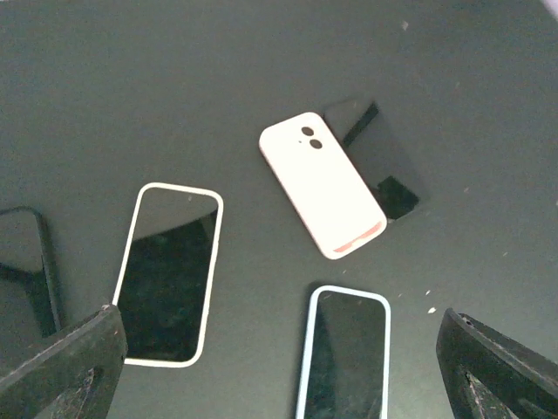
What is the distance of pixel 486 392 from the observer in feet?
0.258

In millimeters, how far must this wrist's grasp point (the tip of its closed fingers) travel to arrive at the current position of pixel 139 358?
217

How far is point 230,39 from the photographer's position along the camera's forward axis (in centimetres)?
39.8

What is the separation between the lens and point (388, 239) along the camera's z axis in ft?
1.171

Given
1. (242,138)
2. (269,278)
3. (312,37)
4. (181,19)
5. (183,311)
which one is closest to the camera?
(183,311)

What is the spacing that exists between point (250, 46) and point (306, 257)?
0.256m

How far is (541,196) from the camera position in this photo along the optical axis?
0.425 meters

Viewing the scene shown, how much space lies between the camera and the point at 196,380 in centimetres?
27.7

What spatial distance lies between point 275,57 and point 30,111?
259 mm

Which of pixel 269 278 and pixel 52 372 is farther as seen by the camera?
pixel 269 278

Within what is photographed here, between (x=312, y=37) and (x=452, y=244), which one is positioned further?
(x=312, y=37)

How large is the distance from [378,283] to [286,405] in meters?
0.141

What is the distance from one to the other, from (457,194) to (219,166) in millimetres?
274

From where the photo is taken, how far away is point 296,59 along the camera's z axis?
0.409 m

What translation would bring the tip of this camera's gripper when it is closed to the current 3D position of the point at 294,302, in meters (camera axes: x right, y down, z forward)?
(0.012, 0.050, 0.219)

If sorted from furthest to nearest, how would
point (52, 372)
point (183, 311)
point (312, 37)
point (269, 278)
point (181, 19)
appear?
1. point (312, 37)
2. point (181, 19)
3. point (269, 278)
4. point (183, 311)
5. point (52, 372)

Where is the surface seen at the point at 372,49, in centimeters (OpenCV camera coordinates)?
(12.1, -21.2, 44.3)

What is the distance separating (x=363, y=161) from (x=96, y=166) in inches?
10.65

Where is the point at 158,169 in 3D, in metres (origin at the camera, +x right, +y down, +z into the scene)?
(-0.117, -0.040, 0.328)

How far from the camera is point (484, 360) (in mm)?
74

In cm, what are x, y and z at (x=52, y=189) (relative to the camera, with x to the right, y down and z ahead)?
(-20.2, -2.0, 30.1)

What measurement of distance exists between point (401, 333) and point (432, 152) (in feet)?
0.708

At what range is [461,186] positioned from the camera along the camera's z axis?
40.2 centimetres

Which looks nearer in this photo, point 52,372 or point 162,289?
point 52,372

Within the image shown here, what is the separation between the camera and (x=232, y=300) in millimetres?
303

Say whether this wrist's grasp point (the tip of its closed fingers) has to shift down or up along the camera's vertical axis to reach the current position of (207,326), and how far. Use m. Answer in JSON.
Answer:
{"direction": "down", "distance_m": 0.065}

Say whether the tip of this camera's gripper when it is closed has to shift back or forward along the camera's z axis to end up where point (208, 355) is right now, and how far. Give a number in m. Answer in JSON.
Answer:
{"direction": "forward", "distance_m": 0.189}
